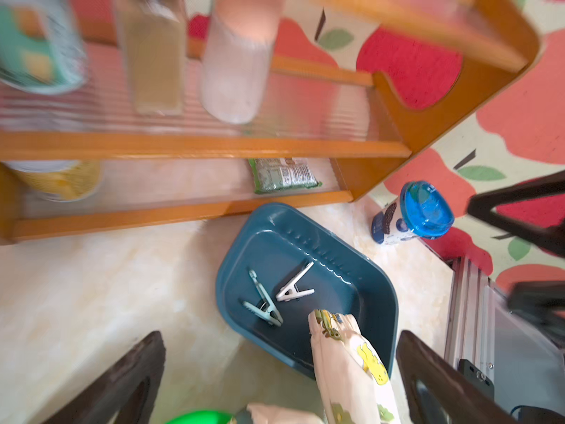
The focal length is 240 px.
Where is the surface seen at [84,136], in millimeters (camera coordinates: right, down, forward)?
(-148, -53, 175)

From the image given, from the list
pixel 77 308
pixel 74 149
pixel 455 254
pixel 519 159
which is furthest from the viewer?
pixel 455 254

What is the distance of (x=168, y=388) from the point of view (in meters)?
0.26

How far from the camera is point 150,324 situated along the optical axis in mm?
275

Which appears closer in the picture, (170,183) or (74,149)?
(74,149)

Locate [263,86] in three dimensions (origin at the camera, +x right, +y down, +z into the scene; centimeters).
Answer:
(-1.8, -11.2, 22.3)

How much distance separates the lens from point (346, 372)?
236 mm

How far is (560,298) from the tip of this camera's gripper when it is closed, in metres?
0.16

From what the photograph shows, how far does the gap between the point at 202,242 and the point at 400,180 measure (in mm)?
422

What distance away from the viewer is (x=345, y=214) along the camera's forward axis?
46.0cm

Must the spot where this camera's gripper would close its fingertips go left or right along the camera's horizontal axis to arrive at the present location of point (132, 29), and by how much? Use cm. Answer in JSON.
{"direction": "left", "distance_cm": 9.7}

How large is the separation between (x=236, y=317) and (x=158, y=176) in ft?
0.71

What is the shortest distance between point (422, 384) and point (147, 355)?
9.5 cm

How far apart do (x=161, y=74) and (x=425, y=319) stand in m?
0.52

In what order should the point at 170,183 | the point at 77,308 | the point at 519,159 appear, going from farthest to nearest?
the point at 519,159, the point at 170,183, the point at 77,308

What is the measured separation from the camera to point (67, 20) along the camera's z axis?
161 mm

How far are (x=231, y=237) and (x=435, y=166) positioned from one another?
403mm

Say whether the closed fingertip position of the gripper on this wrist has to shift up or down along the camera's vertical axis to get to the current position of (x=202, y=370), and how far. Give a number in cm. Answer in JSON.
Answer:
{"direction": "down", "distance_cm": 12.3}

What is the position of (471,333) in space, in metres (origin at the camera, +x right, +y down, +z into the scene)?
(0.365, 0.219, 0.465)

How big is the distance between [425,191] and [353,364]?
0.29 metres

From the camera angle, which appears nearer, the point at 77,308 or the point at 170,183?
the point at 77,308

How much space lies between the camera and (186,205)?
12.91 inches

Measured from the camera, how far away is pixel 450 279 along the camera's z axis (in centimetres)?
50.4

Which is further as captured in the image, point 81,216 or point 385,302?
point 385,302

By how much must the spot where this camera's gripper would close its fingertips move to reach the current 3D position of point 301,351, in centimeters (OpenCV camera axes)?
(2.5, 12.7, 22.8)

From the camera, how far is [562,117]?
0.33m

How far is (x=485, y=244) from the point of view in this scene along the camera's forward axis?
1.659ft
